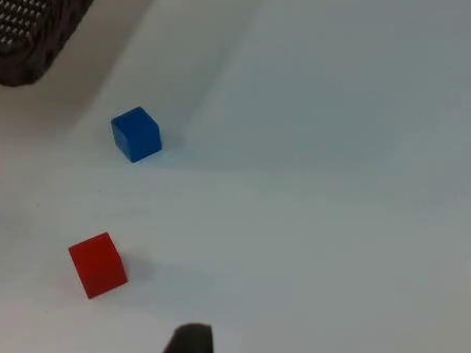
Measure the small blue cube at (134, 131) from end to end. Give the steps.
True size ≈ 3.9 cm
Edge pixels: (125, 112), (147, 155)
Size in pixels = √((147 - 125)² + (155 - 112)²) = 48 px
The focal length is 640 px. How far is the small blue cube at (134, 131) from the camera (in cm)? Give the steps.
Depth = focal length × true size / size in pixels = 640 × 3.9 / 48 = 52.0 cm
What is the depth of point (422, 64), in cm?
60.5
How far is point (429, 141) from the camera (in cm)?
54.0
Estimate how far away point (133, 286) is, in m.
0.46
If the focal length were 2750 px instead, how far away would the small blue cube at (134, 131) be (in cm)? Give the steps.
Depth = focal length × true size / size in pixels = 2750 × 3.9 / 48 = 223.4 cm
